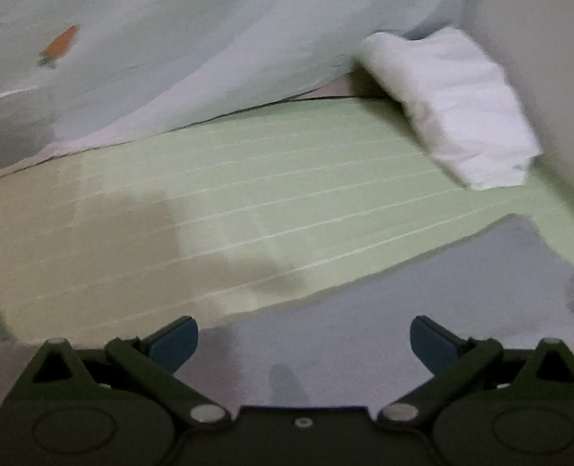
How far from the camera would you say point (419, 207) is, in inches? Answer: 14.5 inches.
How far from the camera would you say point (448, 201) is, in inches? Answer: 15.2 inches.
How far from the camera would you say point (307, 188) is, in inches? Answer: 14.8 inches.
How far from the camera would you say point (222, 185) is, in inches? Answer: 14.6 inches.
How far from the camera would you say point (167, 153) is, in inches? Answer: 16.5 inches.
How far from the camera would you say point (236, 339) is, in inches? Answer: 9.1 inches.
